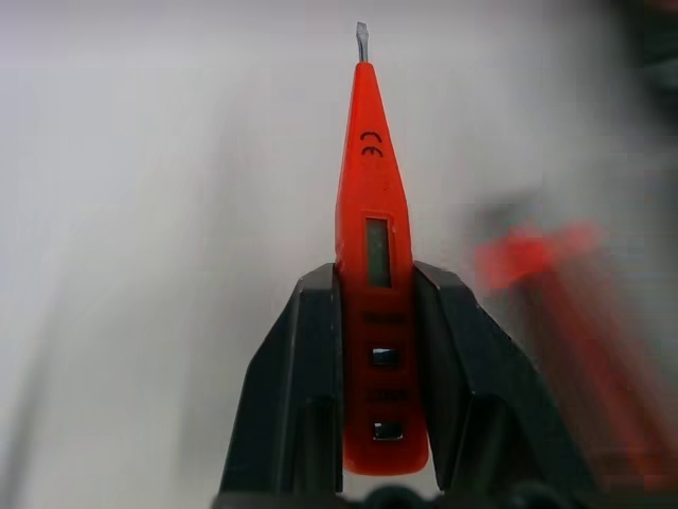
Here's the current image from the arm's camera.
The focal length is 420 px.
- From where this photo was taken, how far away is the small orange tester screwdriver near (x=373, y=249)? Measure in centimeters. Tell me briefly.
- The distance from the camera to the small orange tester screwdriver near (x=373, y=249) is 8.6 centimeters.
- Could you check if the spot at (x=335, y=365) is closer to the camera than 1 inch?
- no
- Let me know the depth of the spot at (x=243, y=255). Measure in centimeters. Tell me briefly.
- The distance between the lens and the spot at (x=243, y=255) is 13.1 centimeters.
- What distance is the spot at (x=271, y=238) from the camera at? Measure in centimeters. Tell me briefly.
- The camera sees the spot at (x=271, y=238) at a depth of 13.5 centimeters.
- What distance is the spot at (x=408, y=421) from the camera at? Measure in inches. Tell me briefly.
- The estimated depth of the spot at (x=408, y=421) from the camera is 3.1 inches.
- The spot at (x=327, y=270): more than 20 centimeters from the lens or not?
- no
